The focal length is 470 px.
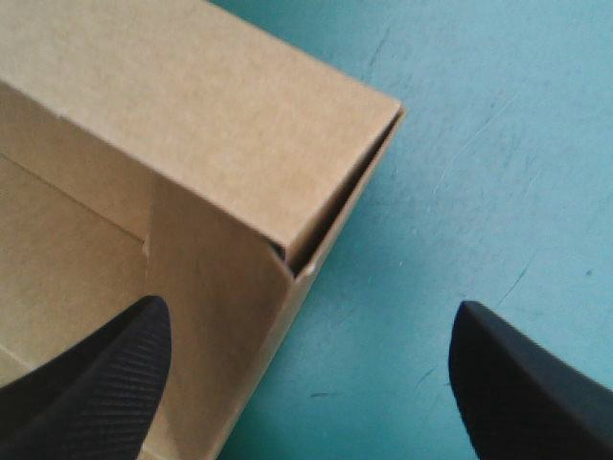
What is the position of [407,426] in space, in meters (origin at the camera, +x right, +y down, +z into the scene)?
(0.062, 0.134, 0.291)

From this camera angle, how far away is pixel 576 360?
28.0 cm

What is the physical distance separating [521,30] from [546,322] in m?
0.18

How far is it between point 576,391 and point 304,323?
23.0 cm

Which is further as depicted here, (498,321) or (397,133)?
(397,133)

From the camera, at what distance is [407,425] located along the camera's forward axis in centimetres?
29.1

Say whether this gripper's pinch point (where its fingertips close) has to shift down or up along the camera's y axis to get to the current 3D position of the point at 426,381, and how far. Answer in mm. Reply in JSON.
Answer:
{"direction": "down", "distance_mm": 74}

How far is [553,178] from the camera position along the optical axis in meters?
0.29

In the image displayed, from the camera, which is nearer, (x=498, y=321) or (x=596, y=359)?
(x=498, y=321)

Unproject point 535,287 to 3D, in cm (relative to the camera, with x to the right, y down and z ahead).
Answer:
(13.7, 4.8, 28.4)

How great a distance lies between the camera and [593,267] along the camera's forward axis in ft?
0.92

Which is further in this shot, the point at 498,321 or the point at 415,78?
the point at 415,78

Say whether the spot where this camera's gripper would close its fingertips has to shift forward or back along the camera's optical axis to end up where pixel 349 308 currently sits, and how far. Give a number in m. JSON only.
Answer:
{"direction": "forward", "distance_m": 0.175}

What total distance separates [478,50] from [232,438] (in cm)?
28.9

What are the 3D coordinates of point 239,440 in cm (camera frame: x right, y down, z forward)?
(-4.2, 14.8, 30.4)

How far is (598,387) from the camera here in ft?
0.27

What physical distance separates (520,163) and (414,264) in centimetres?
8.8

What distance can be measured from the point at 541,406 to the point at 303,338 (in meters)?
0.23

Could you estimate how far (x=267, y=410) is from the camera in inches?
11.89

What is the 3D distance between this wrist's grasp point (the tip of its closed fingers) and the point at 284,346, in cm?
18.9

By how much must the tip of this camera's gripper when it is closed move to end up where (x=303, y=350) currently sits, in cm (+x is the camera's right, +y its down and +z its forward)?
(-0.3, 5.8, 17.8)

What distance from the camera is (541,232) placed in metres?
0.28

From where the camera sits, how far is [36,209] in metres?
0.31

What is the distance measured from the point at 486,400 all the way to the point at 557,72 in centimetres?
25.1

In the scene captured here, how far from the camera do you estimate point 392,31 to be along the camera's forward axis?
0.30m
